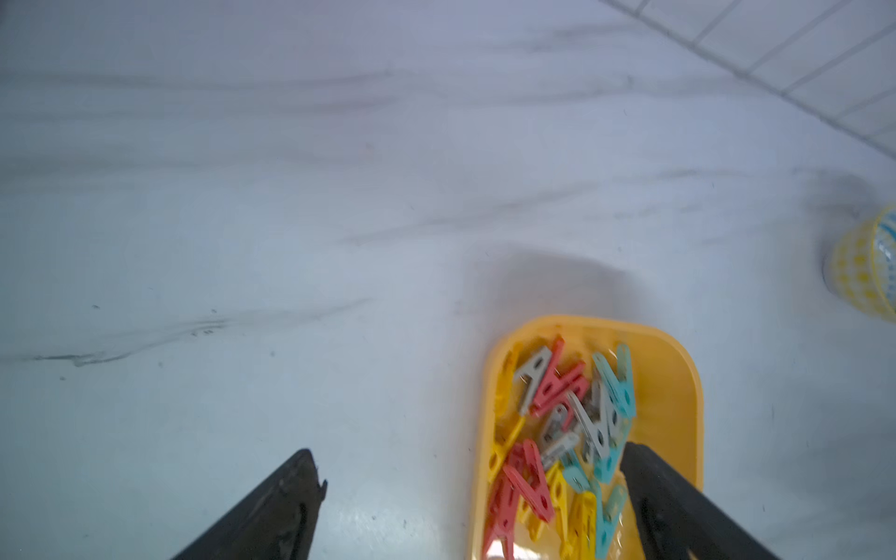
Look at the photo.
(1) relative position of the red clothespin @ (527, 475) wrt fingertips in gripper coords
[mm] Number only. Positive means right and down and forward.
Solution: (52, 142, 87)
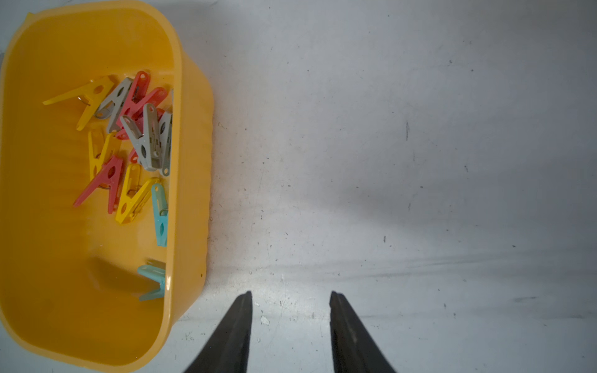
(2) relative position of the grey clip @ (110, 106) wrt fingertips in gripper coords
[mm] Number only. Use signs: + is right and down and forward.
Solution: (-187, -61, 161)
